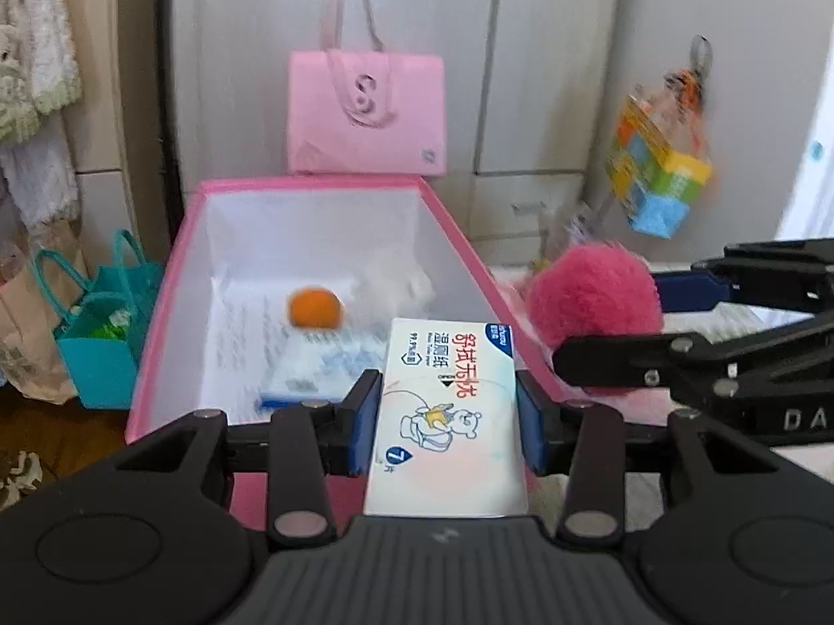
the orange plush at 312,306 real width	0.05 meters.
